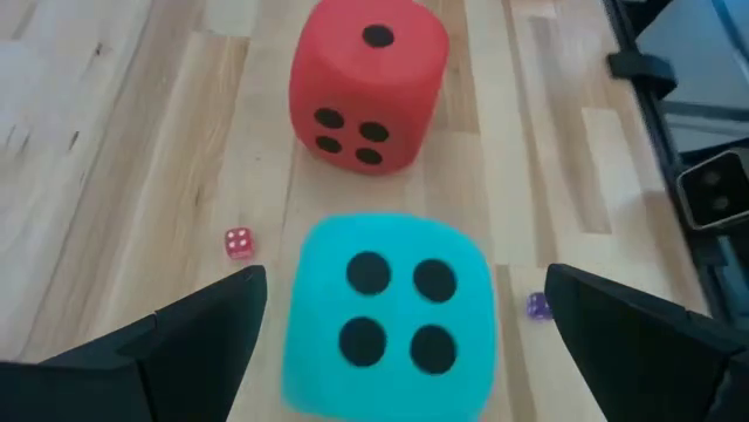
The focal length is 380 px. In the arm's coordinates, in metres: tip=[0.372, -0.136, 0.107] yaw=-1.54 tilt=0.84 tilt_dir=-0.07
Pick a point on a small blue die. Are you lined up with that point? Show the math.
Small blue die: at (391, 353)
Going straight down, the gripper lands at: (394, 309)
Gap right in the picture ≈ 0.000 m
Gap up in the picture ≈ -0.015 m
Picture right, in the arm's axes = (cos(yaw), sin(yaw)) = (cos(-1.54), sin(-1.54)) = (0.031, -1.000)
Picture up, in the arm's axes = (-sin(yaw), cos(yaw)) = (1.000, 0.031)
Move = gap right × picture right + gap up × picture up = 0.000 × (0.031, -1.000) + (-0.015) × (1.000, 0.031) = (-0.015, 0.000) m
Goal = tip + move = (0.372, -0.136) + (-0.015, 0.000) = (0.357, -0.136) m
Length of the move = √((-0.015)² + 0.000²) = 0.015 m
Lined up (within 0.02 m)? 0.015 < 0.02, so yes
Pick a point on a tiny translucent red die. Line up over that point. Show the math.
Tiny translucent red die: at (238, 239)
Going straight down, the gripper lands at: (394, 309)
Gap right in the picture ≈ -0.078 m
Gap up in the picture ≈ 0.053 m
Picture right, in the arm's axes = (cos(yaw), sin(yaw)) = (cos(-1.54), sin(-1.54)) = (0.031, -1.000)
Picture up, in the arm's axes = (-sin(yaw), cos(yaw)) = (1.000, 0.031)
Move = gap right × picture right + gap up × picture up = -0.078 × (0.031, -1.000) + 0.053 × (1.000, 0.031) = (0.051, 0.080) m
Goal = tip + move = (0.372, -0.136) + (0.051, 0.080) = (0.423, -0.056) m
Length of the move = √(0.051² + 0.080²) = 0.095 m
Lined up already (within 0.02 m)? 0.095 ≥ 0.02, so no
